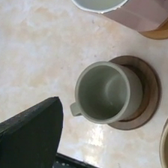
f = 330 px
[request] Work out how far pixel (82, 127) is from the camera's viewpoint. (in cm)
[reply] 43.5 centimeters or so.
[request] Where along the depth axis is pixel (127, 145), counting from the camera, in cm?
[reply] 40.0 centimeters or so.
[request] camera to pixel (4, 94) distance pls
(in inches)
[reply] I'd estimate 20.0 inches.
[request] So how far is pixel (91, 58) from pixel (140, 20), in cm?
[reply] I'd say 13.0 centimeters.
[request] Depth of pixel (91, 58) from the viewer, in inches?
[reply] 17.0 inches.
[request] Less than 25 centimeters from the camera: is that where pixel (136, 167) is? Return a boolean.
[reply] False
